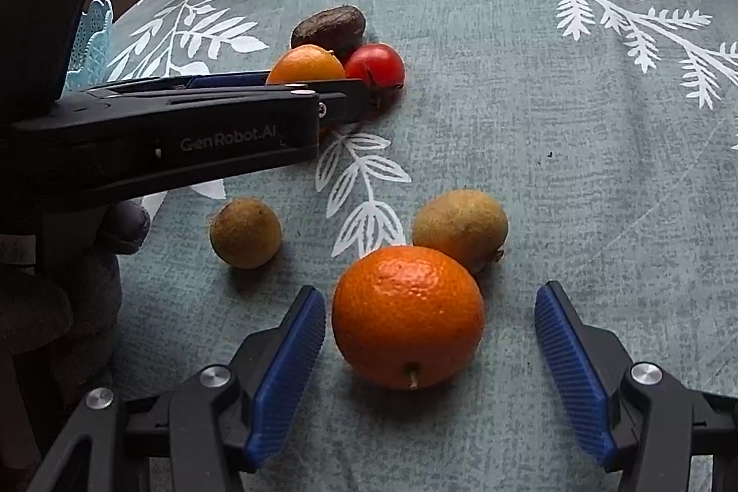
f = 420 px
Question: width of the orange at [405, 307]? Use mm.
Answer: 38

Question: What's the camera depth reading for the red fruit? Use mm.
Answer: 182

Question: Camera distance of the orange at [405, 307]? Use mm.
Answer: 93

